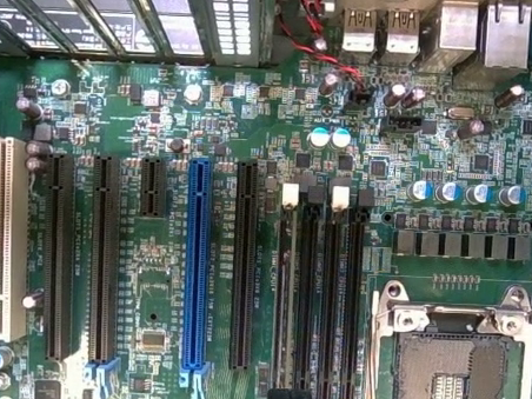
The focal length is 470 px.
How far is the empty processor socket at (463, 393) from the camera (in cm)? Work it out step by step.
Real size: about 4.8 cm
Opposite edges: (398, 388), (501, 397)
Size in pixels = sqrt((501 - 398)^2 + (397 - 388)^2) = 103 px
Depth = focal length * real size / size in pixels = 470 * 4.8 / 103 = 21.9 cm
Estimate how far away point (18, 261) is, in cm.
19.9
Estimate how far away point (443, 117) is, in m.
0.204
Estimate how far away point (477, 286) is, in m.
0.208
